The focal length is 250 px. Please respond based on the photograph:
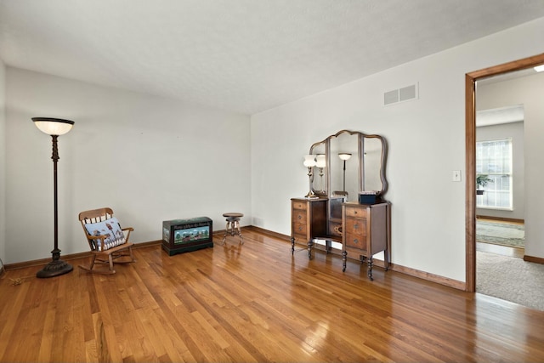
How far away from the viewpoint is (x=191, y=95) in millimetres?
4527

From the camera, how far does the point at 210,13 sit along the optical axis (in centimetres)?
223

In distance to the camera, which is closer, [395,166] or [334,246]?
[395,166]

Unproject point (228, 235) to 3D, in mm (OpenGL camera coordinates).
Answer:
(-922, -1128, -5270)

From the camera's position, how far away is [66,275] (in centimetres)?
316

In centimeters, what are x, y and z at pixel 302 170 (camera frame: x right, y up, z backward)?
(57, 21, -470)

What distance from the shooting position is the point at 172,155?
15.8 feet

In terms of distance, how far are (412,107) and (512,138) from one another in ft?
20.2

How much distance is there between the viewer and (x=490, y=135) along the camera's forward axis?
24.0 feet

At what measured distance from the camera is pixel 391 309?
2340mm

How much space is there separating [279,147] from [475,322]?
12.9ft

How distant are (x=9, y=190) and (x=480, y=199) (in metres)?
10.9

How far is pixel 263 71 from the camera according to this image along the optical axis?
3.49m

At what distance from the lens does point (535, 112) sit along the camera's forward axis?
368 cm

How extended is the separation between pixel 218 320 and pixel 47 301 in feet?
6.03

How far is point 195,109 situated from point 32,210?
305cm

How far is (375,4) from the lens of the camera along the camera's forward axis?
2.11 m

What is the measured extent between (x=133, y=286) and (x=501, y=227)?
7970 mm

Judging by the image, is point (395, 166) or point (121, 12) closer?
point (121, 12)

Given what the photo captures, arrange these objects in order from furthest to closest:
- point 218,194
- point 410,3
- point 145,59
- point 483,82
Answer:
point 218,194 > point 483,82 > point 145,59 > point 410,3

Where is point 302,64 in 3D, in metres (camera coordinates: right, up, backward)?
(0.39, 1.52, -3.25)

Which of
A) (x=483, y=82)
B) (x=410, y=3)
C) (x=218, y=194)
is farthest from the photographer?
(x=218, y=194)

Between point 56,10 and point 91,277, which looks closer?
point 56,10
